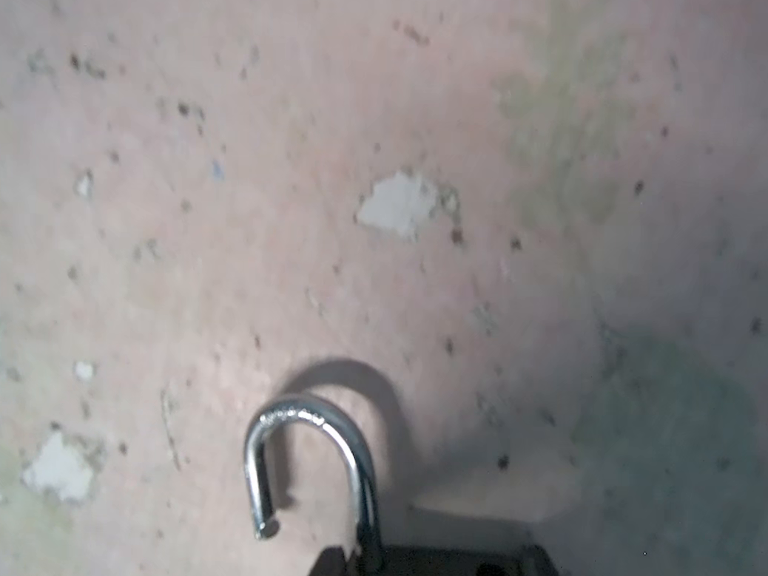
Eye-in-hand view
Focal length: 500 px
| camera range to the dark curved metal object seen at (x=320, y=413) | 9.2 centimeters |
